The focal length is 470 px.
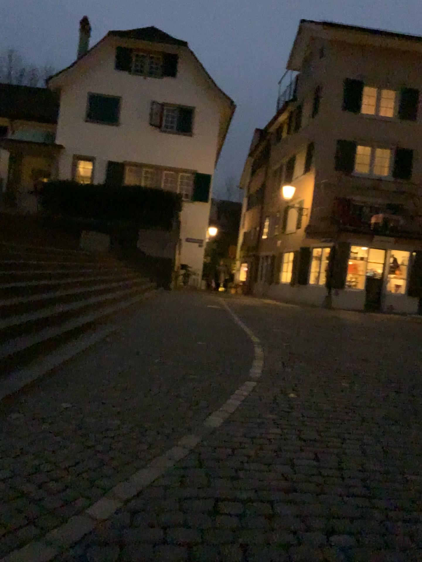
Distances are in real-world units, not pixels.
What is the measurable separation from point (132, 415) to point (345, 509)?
181 centimetres

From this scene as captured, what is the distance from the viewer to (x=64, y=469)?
2.74 metres

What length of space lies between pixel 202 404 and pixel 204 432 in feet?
2.30

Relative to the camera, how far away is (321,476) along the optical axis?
9.86ft

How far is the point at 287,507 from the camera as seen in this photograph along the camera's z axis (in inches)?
102

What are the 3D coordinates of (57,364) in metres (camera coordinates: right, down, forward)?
(-1.56, 0.91, 4.78)

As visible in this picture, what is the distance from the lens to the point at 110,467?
285 cm

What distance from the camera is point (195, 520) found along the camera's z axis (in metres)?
2.39

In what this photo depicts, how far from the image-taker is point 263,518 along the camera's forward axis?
246cm

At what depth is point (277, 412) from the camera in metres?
4.24

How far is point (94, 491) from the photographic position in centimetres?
257

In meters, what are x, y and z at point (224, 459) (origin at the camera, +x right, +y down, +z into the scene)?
(0.09, 1.24, 3.16)

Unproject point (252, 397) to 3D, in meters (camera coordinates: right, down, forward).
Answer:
(0.42, 1.22, 4.67)

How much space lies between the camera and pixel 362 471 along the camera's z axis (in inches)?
123
